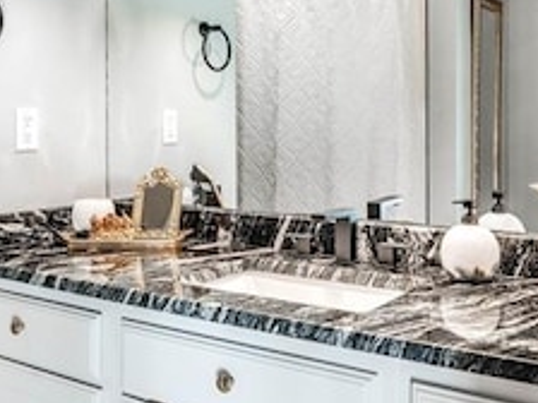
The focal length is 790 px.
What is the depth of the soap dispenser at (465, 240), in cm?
170.7
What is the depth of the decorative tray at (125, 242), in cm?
218.8
